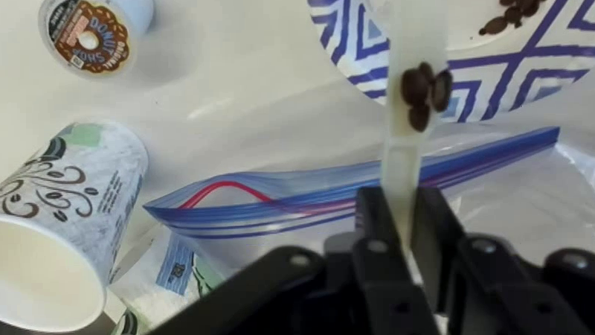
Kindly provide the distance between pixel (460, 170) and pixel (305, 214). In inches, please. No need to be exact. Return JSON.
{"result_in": 3}
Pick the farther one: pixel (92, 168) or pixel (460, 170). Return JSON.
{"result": "pixel (92, 168)"}
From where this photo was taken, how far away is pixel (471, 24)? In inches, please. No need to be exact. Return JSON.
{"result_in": 11}
